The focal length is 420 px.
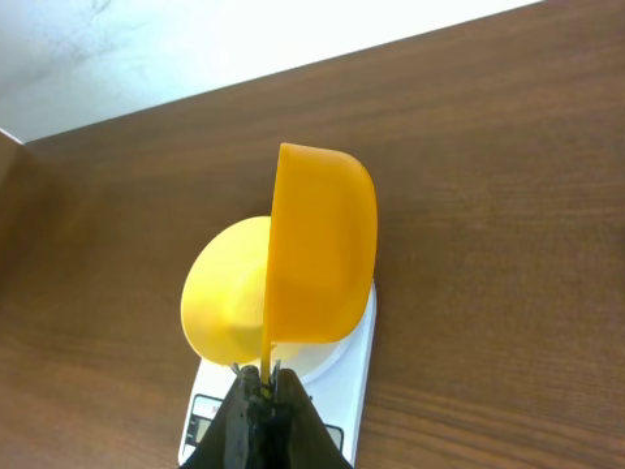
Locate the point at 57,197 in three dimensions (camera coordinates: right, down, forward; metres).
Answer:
(-0.448, -0.065, 0.703)

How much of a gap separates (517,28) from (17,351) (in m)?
0.716

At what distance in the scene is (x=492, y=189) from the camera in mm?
361

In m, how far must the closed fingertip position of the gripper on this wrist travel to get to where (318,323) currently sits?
0.018

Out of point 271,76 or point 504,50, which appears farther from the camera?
point 271,76

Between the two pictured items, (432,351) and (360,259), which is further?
(432,351)

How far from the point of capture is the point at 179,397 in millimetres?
395

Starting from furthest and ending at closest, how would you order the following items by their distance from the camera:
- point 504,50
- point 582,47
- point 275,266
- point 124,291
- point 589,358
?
point 124,291 > point 504,50 > point 582,47 > point 589,358 > point 275,266

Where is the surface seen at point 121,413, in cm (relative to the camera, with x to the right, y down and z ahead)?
(-19.6, 18.4, 41.7)

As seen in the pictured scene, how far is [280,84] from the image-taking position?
0.563 m

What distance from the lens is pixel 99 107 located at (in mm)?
731

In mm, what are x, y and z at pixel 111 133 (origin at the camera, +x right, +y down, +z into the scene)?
(-359, -180, 721)

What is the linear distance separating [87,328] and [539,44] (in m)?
0.578

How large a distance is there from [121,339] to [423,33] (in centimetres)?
48.9

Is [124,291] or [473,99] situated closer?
[473,99]

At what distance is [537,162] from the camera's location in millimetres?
356

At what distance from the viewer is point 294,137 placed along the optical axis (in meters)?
0.500

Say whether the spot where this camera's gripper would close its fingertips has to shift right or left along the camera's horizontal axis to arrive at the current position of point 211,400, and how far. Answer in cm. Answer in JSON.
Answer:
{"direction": "left", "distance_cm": 7.7}

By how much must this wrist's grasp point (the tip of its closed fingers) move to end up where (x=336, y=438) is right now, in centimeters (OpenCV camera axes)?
(2.5, 10.8, 20.3)

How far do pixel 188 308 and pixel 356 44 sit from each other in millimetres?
375

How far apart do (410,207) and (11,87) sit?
768 mm

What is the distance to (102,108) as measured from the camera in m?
0.729

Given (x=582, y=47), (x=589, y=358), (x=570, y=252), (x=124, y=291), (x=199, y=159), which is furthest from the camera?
(x=199, y=159)

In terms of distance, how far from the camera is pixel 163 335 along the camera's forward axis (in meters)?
0.442

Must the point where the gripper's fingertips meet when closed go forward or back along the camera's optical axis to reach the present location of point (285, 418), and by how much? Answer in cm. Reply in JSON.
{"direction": "back", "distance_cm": 2.5}

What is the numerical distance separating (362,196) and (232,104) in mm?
536

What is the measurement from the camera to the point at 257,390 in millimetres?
81
